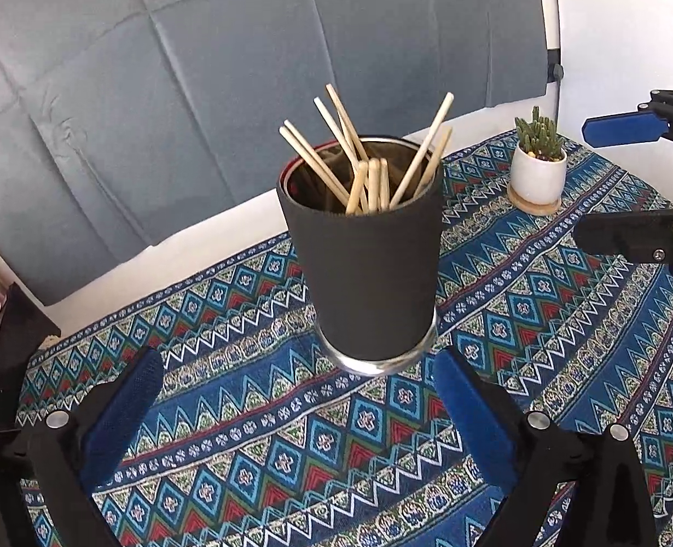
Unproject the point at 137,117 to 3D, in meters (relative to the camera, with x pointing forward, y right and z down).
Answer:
(0.335, -0.245, -0.195)

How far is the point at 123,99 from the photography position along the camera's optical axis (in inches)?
12.28

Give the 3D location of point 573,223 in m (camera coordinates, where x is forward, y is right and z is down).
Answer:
(0.360, 0.313, -0.058)

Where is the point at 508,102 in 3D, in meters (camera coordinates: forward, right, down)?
(0.613, 0.397, -0.369)

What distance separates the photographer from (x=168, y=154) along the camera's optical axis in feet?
1.27

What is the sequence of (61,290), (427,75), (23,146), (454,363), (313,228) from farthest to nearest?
(427,75) > (61,290) > (23,146) > (313,228) > (454,363)

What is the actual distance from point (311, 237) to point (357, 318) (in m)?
0.07

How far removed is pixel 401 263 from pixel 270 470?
0.619ft

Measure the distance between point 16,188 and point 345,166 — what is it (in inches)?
17.37

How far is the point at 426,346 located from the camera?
28.9 centimetres

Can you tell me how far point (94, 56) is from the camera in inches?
10.16

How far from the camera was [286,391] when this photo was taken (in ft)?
0.93

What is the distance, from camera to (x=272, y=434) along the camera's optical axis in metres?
0.26

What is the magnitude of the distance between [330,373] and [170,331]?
192mm

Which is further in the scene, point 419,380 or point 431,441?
point 419,380

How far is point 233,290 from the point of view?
37.4 cm

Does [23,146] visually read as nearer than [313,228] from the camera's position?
No

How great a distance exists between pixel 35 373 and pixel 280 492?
382mm

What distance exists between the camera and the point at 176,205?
0.44 meters

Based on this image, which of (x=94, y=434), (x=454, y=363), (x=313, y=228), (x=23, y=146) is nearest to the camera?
(x=94, y=434)

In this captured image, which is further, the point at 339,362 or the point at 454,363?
the point at 339,362

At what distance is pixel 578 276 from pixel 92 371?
576 mm

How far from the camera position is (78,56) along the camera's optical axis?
0.806 ft
